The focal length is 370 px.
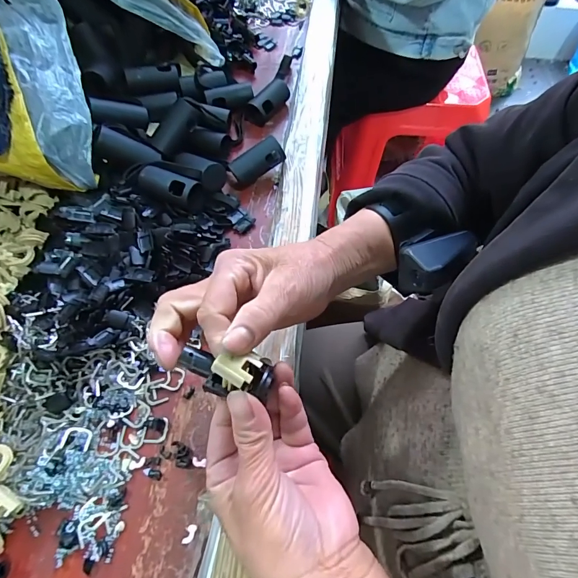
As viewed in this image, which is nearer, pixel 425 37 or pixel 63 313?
pixel 63 313

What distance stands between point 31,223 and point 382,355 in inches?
14.90

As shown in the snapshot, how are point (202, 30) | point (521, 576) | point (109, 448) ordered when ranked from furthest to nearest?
1. point (202, 30)
2. point (109, 448)
3. point (521, 576)

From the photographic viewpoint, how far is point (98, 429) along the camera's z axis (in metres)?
0.308

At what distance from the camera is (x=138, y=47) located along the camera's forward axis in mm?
474

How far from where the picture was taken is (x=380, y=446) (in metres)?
0.295

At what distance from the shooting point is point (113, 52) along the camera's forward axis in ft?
1.566

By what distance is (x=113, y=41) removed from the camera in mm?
464

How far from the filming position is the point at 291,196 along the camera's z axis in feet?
1.296

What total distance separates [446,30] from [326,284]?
0.657 m

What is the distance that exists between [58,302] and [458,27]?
756mm

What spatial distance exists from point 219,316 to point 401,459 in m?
0.171

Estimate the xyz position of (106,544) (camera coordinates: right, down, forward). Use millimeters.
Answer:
(-123, 174, 274)

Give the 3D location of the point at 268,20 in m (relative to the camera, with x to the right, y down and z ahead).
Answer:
(-0.032, -0.446, 0.587)

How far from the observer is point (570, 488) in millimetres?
118

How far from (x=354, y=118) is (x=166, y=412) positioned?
0.744 m

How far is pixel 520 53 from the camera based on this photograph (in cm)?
137.5

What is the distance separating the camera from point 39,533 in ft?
0.924

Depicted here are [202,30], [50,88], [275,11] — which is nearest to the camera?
[50,88]

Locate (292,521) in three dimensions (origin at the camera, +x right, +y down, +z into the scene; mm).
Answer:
(3, 109, 182)

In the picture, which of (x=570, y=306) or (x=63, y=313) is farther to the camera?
(x=63, y=313)

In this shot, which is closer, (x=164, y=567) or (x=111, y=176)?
(x=164, y=567)
